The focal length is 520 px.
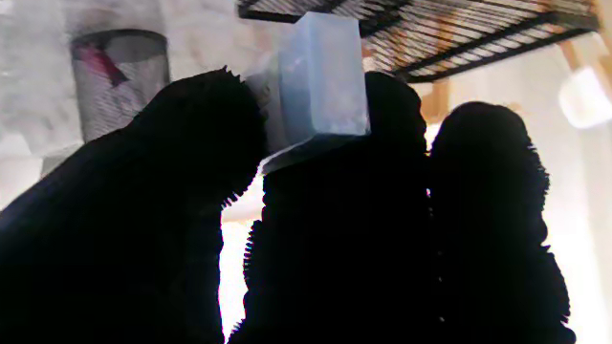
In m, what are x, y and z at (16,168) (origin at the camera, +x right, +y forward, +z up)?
(-0.639, 1.136, 0.008)

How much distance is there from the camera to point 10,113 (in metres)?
0.606

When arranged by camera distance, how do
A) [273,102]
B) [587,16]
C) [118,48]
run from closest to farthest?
[273,102] → [587,16] → [118,48]

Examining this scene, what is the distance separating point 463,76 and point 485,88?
2.6cm

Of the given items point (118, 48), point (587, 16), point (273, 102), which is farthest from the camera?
point (118, 48)

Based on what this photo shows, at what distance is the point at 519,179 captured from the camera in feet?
0.309

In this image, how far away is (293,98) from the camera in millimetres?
95

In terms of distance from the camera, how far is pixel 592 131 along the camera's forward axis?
16.07 inches

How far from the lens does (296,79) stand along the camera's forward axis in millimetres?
94

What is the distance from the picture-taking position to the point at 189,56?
504 millimetres

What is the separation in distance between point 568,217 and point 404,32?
23.3 centimetres

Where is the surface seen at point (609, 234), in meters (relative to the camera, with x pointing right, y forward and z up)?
(0.223, 0.389, -0.045)

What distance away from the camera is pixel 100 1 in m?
0.346

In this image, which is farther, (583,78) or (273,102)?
(583,78)

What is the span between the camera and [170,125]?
8.6 cm

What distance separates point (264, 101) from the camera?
10.1 cm

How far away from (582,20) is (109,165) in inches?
8.97

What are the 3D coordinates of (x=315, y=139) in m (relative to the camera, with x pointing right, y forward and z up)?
(0.002, 0.093, 0.006)

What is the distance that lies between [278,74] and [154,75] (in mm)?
367

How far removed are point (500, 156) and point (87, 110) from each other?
39.1 centimetres

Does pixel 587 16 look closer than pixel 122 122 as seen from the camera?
Yes

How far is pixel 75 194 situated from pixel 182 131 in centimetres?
2.0
